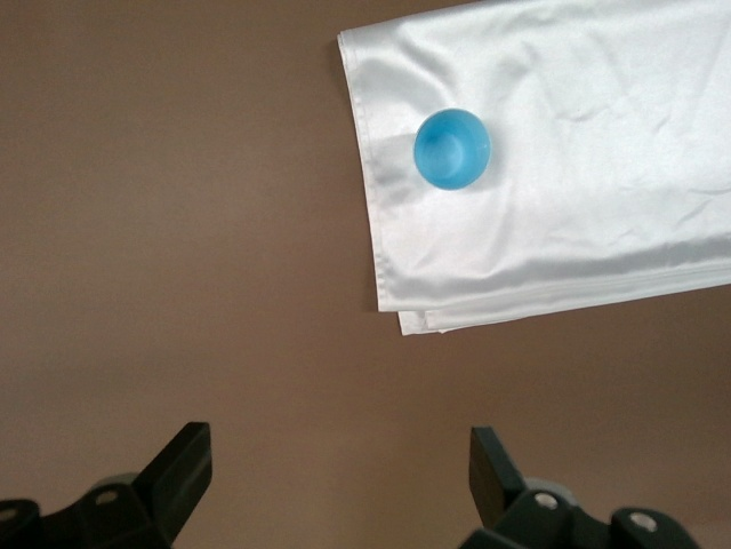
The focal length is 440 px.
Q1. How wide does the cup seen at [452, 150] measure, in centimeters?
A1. 7.4 cm

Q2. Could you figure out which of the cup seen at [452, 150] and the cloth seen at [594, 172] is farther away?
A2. The cloth

